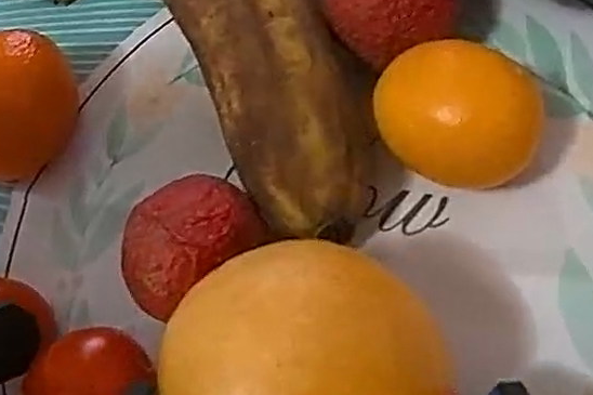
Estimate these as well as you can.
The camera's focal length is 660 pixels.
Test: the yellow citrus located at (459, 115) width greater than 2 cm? yes
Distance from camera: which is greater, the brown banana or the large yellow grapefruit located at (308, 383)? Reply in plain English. In this photo, of the brown banana and the large yellow grapefruit located at (308, 383), the more distant one is the brown banana.
